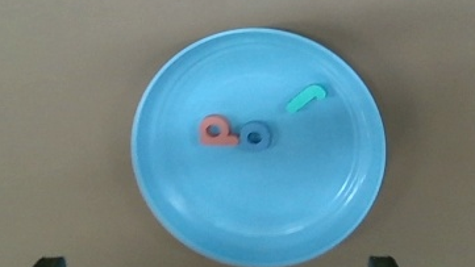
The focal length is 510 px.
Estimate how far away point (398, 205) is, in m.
0.420
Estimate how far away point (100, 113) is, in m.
0.422
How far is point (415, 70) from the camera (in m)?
0.395
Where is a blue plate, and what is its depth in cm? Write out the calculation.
Position in the image: (275, 207)
Edges: (132, 148), (386, 148)
Apparent size = 386 - 132 = 254 px
True size ~ 19.6 cm
Depth = focal length * true size / apparent size = 510 * 19.6 / 254 = 39.4 cm
